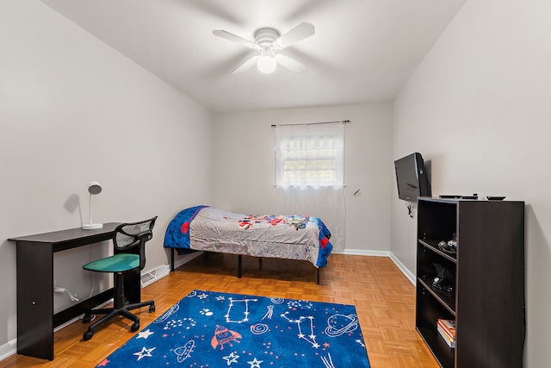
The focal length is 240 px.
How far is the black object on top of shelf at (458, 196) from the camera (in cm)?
174.0
